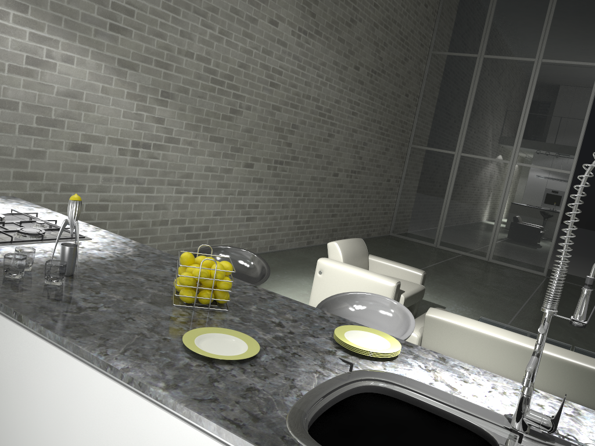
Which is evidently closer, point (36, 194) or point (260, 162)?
point (36, 194)

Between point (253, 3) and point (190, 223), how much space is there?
2.60 metres

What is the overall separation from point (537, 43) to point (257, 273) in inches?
362

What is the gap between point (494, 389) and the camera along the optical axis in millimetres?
1511

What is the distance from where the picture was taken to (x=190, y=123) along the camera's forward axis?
215 inches

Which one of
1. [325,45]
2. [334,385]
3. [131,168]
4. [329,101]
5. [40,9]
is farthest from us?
[329,101]

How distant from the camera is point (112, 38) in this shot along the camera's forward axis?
4.42 meters

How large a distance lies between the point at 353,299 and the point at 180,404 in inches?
59.4

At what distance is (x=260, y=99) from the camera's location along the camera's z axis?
6363 mm

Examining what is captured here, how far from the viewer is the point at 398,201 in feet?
37.1

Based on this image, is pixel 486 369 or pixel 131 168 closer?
pixel 486 369

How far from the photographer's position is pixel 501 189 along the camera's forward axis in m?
10.2

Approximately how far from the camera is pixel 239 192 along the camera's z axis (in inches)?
254

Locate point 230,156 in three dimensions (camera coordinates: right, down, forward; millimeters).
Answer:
(-800, -793, 6140)

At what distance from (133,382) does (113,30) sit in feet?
13.1

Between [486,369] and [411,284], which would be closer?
[486,369]

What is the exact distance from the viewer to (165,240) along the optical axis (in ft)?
18.2

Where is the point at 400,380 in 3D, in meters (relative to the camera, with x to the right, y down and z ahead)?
(0.29, 0.44, 1.44)

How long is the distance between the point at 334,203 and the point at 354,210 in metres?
0.88

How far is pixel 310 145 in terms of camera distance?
7657mm

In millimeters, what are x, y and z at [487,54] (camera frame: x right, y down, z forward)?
(3780, -3363, 10266)

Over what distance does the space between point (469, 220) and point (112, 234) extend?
30.1 ft

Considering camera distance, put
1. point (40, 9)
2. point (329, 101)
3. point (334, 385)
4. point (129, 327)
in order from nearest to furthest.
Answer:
point (334, 385), point (129, 327), point (40, 9), point (329, 101)
